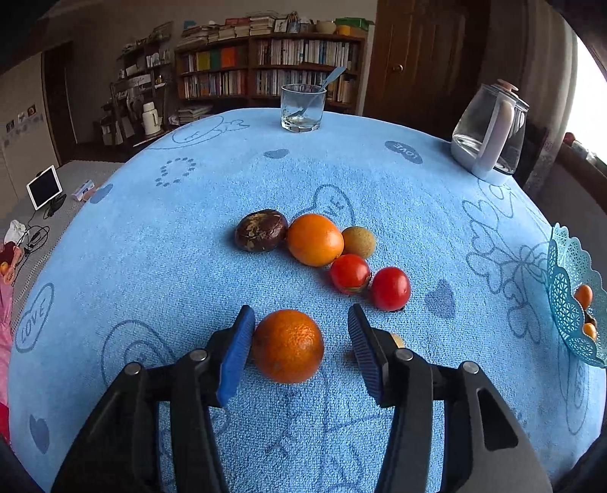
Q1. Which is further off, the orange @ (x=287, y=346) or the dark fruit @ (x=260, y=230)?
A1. dark fruit

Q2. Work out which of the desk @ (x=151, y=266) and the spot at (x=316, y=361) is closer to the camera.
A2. spot at (x=316, y=361)

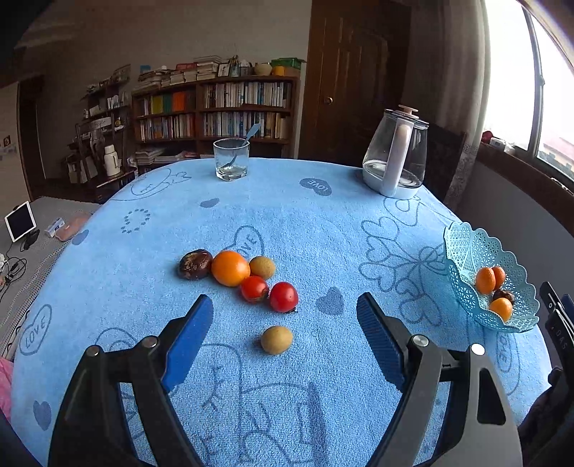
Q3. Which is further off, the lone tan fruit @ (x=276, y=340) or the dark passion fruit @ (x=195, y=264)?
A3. dark passion fruit

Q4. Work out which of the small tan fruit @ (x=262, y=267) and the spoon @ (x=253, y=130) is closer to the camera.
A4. small tan fruit

